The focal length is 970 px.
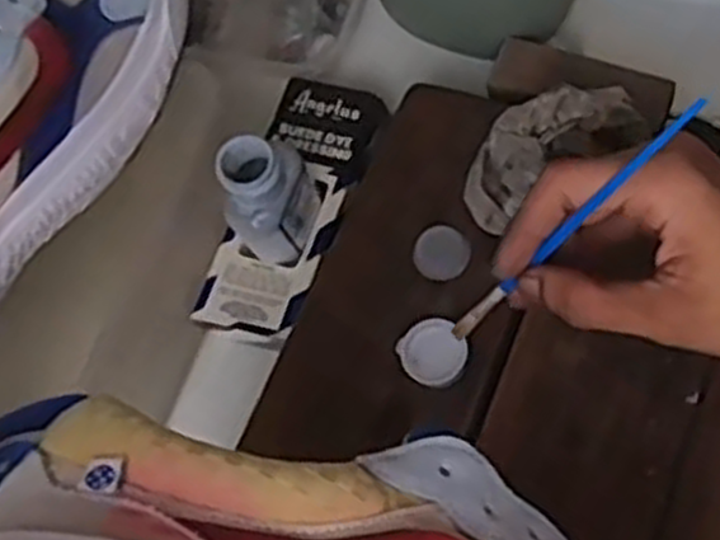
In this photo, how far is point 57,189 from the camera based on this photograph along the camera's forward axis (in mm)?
433

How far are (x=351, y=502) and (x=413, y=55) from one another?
34.3 centimetres

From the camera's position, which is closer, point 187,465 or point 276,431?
point 187,465

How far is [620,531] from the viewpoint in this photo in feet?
1.353

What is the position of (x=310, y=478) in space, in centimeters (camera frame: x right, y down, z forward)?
(-1.2, 5.7, 27.9)

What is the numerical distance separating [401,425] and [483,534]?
0.528 ft

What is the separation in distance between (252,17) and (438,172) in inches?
6.30

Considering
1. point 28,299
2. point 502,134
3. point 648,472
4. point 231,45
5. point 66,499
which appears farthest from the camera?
point 231,45

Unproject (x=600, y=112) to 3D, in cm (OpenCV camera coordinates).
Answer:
(11.3, -7.5, 44.6)

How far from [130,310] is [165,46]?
0.533ft

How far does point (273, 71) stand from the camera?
0.561m

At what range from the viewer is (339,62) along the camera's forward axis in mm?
565

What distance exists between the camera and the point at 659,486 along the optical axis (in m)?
0.419

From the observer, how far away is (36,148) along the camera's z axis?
1.369 feet

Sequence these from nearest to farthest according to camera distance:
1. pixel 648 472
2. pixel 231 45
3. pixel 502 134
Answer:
pixel 648 472 < pixel 502 134 < pixel 231 45

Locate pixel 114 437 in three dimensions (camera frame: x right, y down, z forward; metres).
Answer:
(-0.063, 0.044, 0.284)

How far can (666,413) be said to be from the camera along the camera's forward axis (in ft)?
1.404

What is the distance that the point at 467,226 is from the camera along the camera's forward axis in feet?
1.575

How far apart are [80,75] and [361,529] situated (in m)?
0.242

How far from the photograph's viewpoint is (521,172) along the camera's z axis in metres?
0.457

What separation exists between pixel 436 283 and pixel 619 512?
5.45 inches

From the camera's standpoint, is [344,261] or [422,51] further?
[422,51]

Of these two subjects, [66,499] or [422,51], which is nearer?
[66,499]
